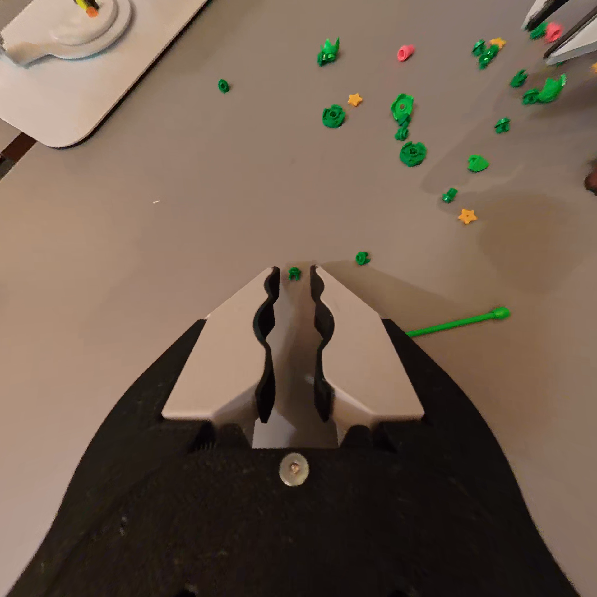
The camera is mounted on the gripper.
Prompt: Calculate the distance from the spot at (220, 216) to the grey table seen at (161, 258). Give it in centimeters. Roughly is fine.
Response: Somewhere around 5cm.

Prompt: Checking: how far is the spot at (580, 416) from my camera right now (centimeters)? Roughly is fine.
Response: Looks like 12cm.

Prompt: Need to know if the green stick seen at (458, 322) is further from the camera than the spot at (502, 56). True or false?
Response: False

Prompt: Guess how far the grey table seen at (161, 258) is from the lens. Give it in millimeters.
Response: 170mm from the camera.

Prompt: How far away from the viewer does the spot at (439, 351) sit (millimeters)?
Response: 139mm or so.

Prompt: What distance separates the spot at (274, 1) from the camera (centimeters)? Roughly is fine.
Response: Depth: 22cm.

